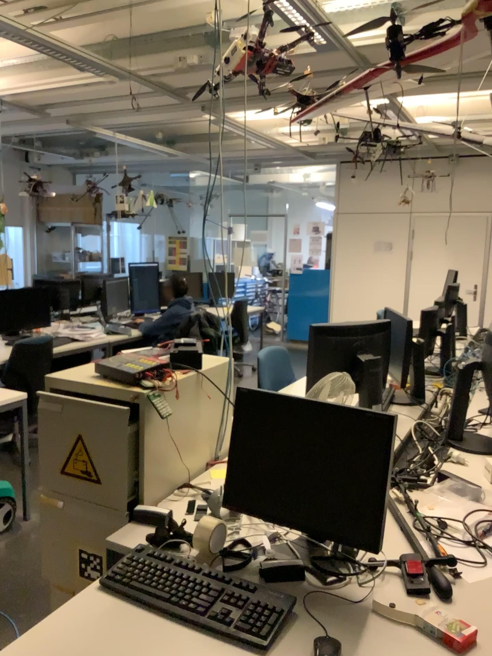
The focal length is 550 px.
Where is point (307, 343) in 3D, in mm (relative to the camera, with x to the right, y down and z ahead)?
(290, 105, 2545)

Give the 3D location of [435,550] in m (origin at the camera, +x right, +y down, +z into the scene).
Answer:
(0.53, 0.64, 1.53)

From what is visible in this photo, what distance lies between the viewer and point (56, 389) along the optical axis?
185cm

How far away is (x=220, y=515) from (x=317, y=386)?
0.60 meters

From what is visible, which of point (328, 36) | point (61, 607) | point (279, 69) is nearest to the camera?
point (61, 607)

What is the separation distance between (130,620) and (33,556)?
5.85ft

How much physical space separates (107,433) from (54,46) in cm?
288

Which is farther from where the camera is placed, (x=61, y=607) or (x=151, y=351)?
(x=151, y=351)

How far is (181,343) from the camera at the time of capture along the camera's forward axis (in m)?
2.05

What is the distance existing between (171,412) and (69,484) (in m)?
0.40

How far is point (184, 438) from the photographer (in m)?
1.97

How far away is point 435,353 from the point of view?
3857mm

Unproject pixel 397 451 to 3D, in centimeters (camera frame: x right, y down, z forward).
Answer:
(66, 57, 239)

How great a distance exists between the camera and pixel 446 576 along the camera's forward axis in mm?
1392

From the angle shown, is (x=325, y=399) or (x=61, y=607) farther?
(x=325, y=399)

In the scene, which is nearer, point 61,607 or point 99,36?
point 61,607

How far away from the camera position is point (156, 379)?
1.82 metres

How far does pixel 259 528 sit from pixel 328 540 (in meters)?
0.22

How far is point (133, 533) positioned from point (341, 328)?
1387 mm

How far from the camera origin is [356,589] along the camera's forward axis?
1.33 meters

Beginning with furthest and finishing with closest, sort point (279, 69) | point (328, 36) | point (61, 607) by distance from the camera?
point (279, 69)
point (328, 36)
point (61, 607)

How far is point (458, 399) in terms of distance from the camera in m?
2.49

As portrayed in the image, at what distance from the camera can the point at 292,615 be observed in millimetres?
1244
